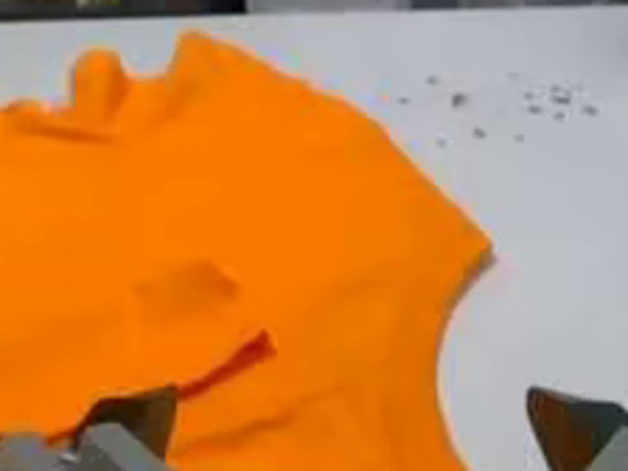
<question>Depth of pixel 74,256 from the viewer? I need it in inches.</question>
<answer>15 in</answer>
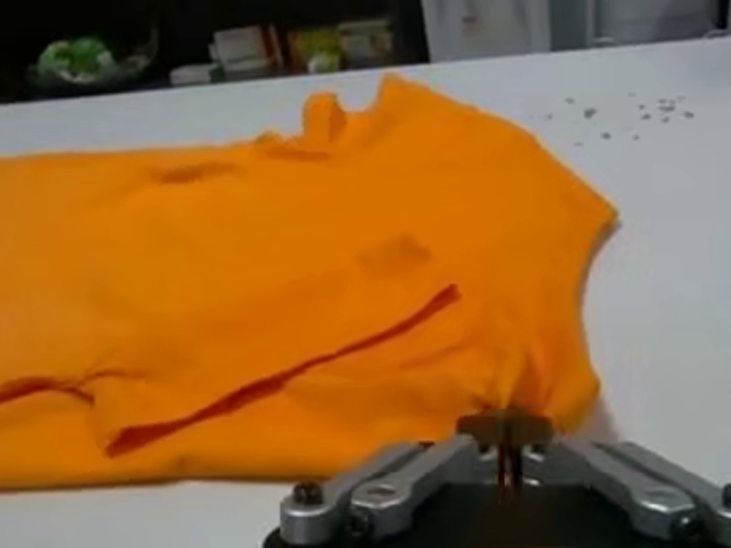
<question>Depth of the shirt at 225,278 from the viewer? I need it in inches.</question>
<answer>15 in</answer>
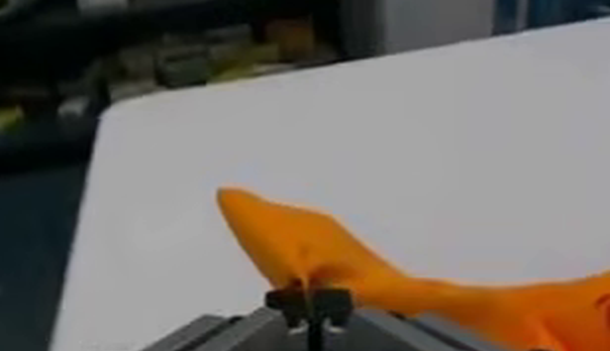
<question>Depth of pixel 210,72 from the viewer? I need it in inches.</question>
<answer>76 in</answer>
